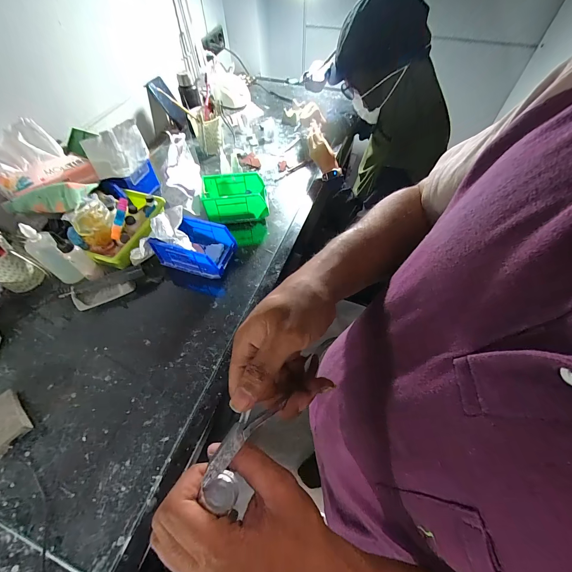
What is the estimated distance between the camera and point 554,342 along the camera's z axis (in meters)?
0.131

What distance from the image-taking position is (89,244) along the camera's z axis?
645mm

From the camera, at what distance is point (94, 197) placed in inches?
26.16

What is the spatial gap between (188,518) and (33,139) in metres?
0.805

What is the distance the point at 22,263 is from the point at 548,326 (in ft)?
2.778

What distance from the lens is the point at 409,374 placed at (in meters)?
0.207

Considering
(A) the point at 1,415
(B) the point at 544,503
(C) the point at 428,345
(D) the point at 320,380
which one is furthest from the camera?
(A) the point at 1,415

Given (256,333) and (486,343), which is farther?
(256,333)

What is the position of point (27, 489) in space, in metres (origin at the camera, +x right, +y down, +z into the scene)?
(-0.421, 0.331, 0.439)

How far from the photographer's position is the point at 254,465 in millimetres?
196

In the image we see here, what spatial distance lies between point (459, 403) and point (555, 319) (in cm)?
6.6

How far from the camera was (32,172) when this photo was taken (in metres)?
0.619

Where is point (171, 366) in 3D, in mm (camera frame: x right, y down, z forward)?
(-230, 162, 549)

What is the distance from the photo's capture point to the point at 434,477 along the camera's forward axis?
174 millimetres

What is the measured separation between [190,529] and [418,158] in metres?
0.843

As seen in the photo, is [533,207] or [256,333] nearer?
[533,207]

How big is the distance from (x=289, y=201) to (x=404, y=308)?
2.234ft

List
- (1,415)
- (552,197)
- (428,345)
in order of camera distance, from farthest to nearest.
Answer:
1. (1,415)
2. (428,345)
3. (552,197)

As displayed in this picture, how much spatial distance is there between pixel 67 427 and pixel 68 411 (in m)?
0.028

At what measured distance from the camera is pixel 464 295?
0.574 ft

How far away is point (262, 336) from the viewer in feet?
0.696

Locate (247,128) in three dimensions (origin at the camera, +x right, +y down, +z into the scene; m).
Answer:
(-0.138, -0.559, 1.006)

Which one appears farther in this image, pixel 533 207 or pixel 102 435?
pixel 102 435
